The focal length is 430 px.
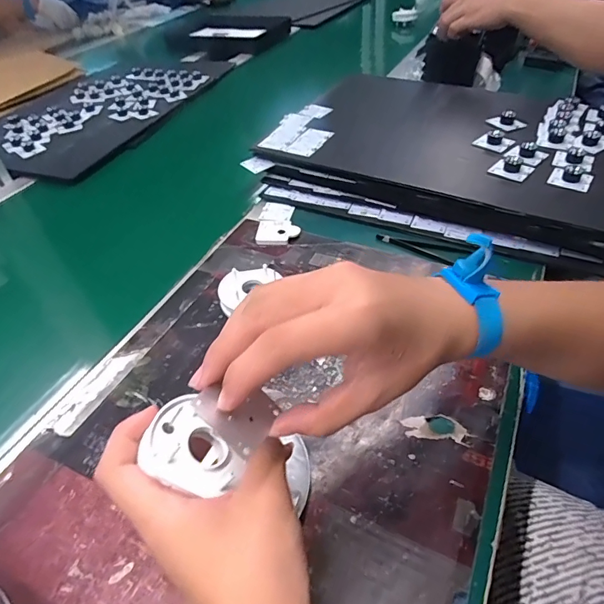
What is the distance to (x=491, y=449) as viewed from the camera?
361 mm

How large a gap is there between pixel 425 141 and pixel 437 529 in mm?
526

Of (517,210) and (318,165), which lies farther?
(318,165)

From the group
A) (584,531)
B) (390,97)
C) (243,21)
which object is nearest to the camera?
(584,531)

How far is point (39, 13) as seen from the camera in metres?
1.430

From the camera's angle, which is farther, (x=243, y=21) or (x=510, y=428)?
(x=243, y=21)

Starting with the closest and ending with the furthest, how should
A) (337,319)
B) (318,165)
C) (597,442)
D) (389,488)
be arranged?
(337,319) < (389,488) < (318,165) < (597,442)

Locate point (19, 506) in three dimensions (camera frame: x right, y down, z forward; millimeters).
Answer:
(-222, 160, 340)

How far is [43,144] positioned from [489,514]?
913 mm

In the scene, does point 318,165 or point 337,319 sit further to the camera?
point 318,165

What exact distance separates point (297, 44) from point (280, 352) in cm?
146.3

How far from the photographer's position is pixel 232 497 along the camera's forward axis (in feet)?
0.733

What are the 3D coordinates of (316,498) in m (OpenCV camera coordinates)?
(0.011, 0.153, 0.337)

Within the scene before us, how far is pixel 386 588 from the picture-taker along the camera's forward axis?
0.968 ft

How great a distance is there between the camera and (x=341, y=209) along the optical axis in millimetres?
608

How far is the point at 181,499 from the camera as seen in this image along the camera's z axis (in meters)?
0.230

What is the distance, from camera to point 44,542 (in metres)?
0.328

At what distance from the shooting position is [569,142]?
0.609 metres

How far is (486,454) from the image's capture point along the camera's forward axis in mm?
358

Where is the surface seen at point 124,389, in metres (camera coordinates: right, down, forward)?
(-0.171, 0.085, 0.419)

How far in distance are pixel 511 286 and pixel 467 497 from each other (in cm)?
16.5

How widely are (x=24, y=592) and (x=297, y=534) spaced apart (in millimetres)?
222

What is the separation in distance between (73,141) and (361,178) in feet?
1.868
